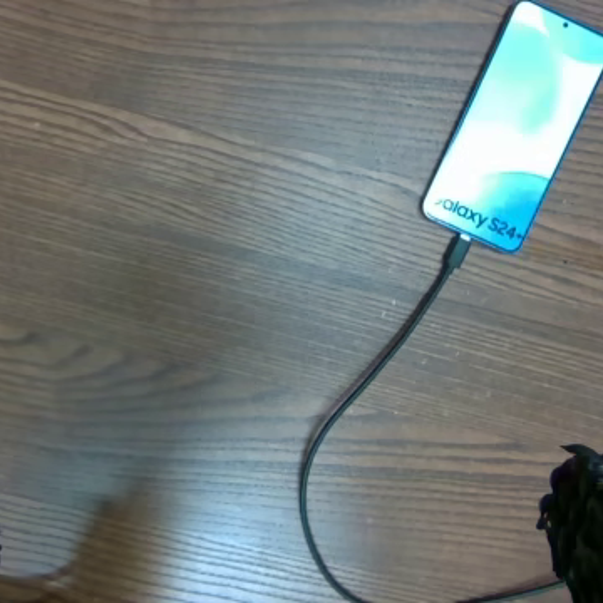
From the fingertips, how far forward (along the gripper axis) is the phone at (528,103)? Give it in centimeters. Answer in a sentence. The gripper's remaining advance to be level with the phone at (528,103) is 32 cm.
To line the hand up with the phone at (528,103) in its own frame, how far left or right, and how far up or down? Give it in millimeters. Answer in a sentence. Aligning the claw with the phone at (528,103) in the gripper's own frame takes 183 mm to the right and 33 mm up.
